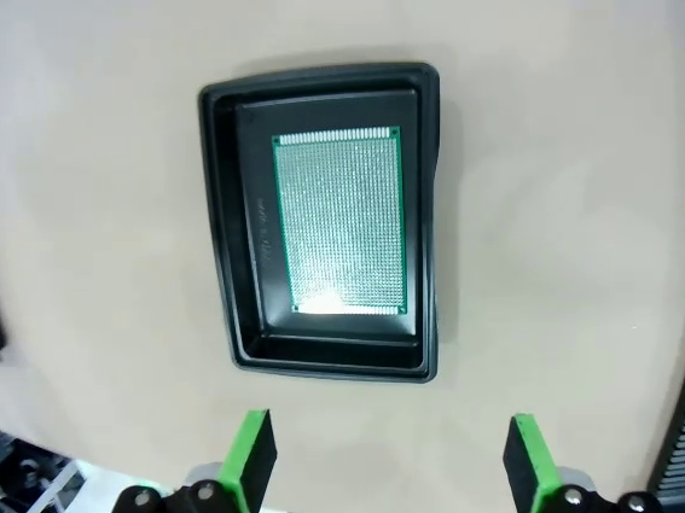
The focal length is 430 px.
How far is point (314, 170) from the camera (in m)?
0.255
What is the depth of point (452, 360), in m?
0.294
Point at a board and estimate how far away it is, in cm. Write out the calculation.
Position in the image: (343, 220)
Opposite edges: (336, 130), (344, 313)
Size in pixels = √((344 - 336)² + (313 - 130)²) = 183 px
Actual size ≈ 12.0 cm
Distance = focal length × actual size / size in pixels = 430 × 12.0 / 183 = 28.2 cm
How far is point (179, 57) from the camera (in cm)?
23.7
